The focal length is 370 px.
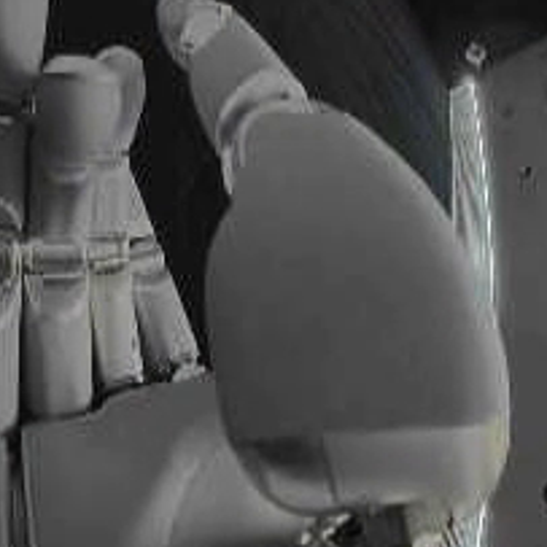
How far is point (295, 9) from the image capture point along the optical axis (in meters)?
1.10

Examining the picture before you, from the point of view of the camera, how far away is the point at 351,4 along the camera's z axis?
148.7cm

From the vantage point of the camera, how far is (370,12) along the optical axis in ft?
5.45

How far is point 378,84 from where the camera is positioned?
1.52 metres

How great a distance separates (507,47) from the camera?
95.91 inches

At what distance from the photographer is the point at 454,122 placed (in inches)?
102.06

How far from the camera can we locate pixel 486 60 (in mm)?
2586
